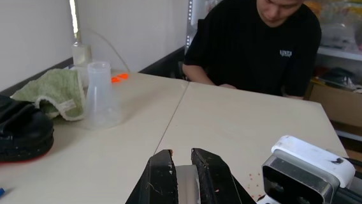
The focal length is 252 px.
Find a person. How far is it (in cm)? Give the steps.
Location: (260, 39)
Edge pixels: (198, 23), (320, 42)
Apparent span = √((320 − 198)² + (42 − 23)²) = 123 px
Real span ≈ 47.1 cm
Distance from the camera = focal length × real span ÷ apparent span = 252 × 47.1 ÷ 123 = 96.5 cm
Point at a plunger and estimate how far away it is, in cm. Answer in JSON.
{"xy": [188, 193], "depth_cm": 8.1}
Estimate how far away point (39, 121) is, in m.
0.467
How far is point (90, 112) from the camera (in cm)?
54.3
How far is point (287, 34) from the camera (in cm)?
92.9
